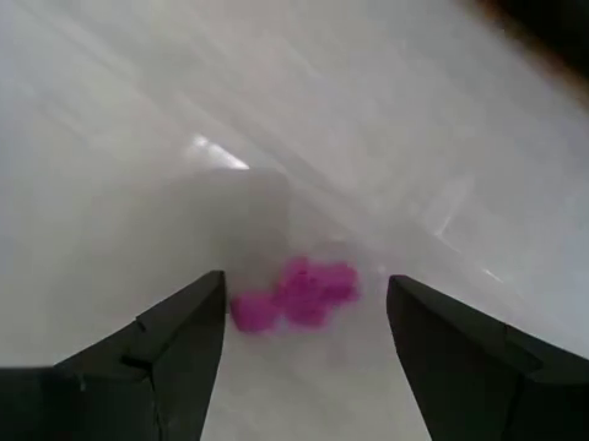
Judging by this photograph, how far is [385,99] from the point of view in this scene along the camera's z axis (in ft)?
0.437

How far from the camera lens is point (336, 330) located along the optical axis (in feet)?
0.423

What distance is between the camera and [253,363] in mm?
124

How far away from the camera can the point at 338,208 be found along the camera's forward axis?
130mm

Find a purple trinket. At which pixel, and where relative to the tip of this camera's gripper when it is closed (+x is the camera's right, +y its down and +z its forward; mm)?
(295, 295), offset (-4, 4, 13)

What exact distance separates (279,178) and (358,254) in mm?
36

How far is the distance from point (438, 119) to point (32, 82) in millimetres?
128

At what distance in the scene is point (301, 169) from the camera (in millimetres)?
128

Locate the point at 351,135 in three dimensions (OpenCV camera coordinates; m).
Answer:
(0.018, -0.028, 0.131)

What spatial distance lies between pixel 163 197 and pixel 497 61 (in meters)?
0.122

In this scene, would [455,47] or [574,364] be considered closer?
[574,364]

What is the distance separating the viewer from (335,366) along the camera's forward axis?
0.422ft

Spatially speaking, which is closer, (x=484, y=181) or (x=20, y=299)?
(x=20, y=299)

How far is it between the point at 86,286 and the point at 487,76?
14.8cm

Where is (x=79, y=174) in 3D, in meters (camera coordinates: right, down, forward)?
(-0.065, -0.014, 0.115)

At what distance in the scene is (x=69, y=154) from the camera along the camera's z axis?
0.115 metres

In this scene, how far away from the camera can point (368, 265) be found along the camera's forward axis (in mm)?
131
